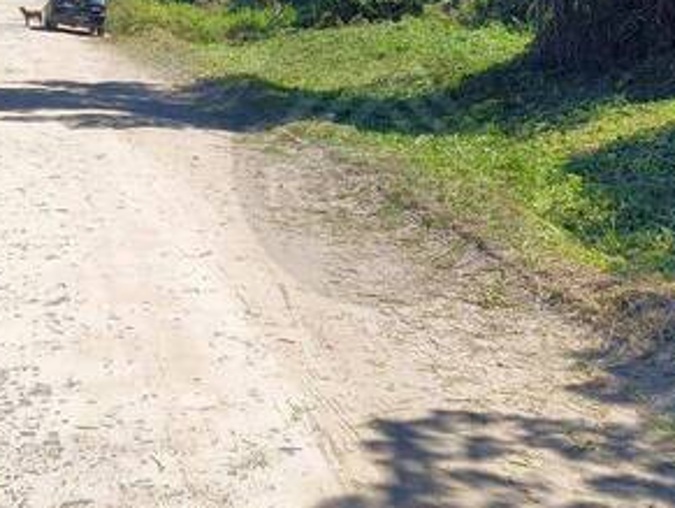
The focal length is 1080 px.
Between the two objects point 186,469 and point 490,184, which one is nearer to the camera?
point 186,469

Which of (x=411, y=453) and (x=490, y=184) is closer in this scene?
(x=411, y=453)

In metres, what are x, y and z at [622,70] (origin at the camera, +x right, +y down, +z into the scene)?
(3.62, -2.32, 13.46)

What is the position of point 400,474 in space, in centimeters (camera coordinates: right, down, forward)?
(23, 81, 410)

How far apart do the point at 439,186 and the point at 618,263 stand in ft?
7.99

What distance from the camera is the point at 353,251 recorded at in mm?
7414

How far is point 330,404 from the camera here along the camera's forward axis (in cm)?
471

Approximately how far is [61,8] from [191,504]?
89.9 feet

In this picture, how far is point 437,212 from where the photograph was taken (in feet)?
26.7

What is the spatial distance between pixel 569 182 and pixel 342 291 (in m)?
3.29

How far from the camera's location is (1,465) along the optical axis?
160 inches

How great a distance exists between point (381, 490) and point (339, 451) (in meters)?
0.35

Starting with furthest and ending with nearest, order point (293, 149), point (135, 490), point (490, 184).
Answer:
point (293, 149)
point (490, 184)
point (135, 490)

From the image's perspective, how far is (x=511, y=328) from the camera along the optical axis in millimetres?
5842

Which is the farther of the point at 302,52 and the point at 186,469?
the point at 302,52

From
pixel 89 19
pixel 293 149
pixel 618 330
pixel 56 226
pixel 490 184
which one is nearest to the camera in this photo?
pixel 618 330

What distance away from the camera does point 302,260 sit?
7.10 meters

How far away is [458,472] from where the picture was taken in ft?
13.6

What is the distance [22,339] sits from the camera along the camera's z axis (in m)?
5.31

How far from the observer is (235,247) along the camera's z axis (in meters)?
7.32

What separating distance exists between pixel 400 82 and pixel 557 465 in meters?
12.3

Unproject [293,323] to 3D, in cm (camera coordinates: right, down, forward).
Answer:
(-23, 36, 579)

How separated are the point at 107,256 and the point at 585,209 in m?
3.60
